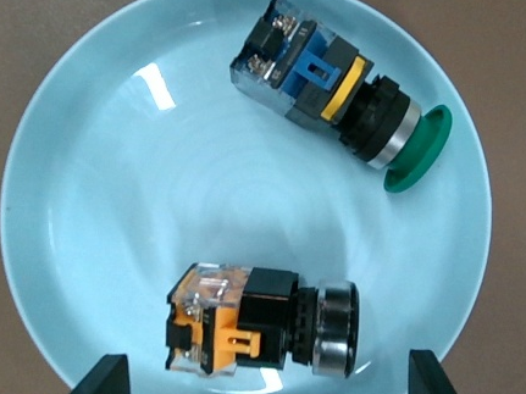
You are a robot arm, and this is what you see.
(1) I'm trying to aim at the green-capped switch at (337, 96) — tell me the sideways and up/down shift. Round it.
Solution: 0.02 m right / 0.09 m up
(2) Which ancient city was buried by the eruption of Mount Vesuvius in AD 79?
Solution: Pompeii was buried by that eruption, along with nearby Herculaneum.
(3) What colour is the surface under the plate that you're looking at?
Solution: The surface under the plate is brown.
(4) What's the distance to the green-capped switch at (337, 96) from the camera position? Round it.
Solution: around 0.16 m
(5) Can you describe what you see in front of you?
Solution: Two industrial-style switches are lying on a round plate on a brown surface, with the dark tips of my gripper at the bottom edge.
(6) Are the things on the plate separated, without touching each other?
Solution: Yes, they're apart.
